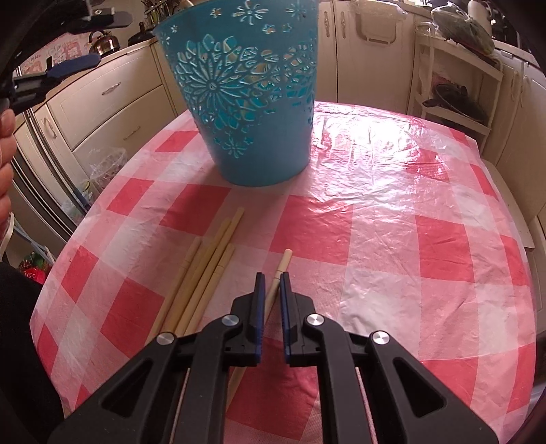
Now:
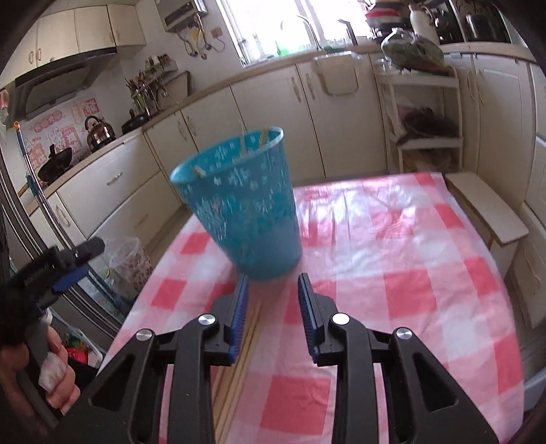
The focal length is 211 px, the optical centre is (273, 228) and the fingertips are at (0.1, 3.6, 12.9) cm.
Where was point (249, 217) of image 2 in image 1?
[251, 75]
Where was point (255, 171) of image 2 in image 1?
[275, 13]
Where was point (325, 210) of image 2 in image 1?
[345, 126]
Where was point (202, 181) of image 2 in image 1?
[192, 19]
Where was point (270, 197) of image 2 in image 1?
[289, 56]
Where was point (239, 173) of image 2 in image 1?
[250, 10]
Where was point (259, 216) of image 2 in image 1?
[267, 77]
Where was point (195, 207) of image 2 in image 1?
[176, 59]
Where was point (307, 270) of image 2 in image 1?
[314, 183]
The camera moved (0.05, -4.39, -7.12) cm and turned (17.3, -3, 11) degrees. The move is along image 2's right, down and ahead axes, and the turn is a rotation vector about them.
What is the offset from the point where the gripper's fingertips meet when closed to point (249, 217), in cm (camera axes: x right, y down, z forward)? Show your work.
In image 1: (251, 75)
Lens distortion: too large to triangulate
Estimated depth ≈ 19.7 cm
Right of the camera = (x − centre x) × depth ÷ focal length = (249 − 273) × 19.7 ÷ 211 = -2.2 cm
Down from the camera = (y − centre y) × depth ÷ focal length = (217 − 228) × 19.7 ÷ 211 = -1.0 cm
From the fingertips = (right, down, depth) − fingertips = (-2.2, -1.0, 19.7) − (0.1, 3.6, 12.9) = (-2.3, -4.6, 6.8) cm
Between the fingers? no
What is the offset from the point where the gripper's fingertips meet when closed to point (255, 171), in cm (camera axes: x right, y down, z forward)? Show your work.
In image 1: (275, 13)
Lens distortion: too large to triangulate
Estimated depth ≈ 17.3 cm
Right of the camera = (x − centre x) × depth ÷ focal length = (255 − 273) × 17.3 ÷ 211 = -1.5 cm
Down from the camera = (y − centre y) × depth ÷ focal length = (171 − 228) × 17.3 ÷ 211 = -4.7 cm
From the fingertips = (right, down, depth) − fingertips = (-1.5, -4.7, 17.3) − (0.1, 3.6, 12.9) = (-1.6, -8.3, 4.4) cm
Between the fingers? no
